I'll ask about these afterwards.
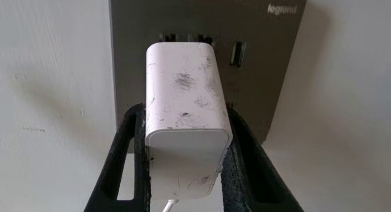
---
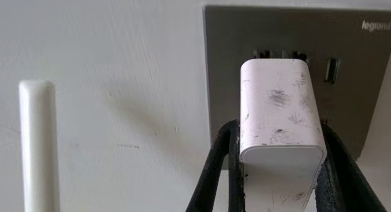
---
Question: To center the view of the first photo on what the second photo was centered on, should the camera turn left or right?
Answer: Left

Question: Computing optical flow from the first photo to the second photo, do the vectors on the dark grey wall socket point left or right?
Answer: Right

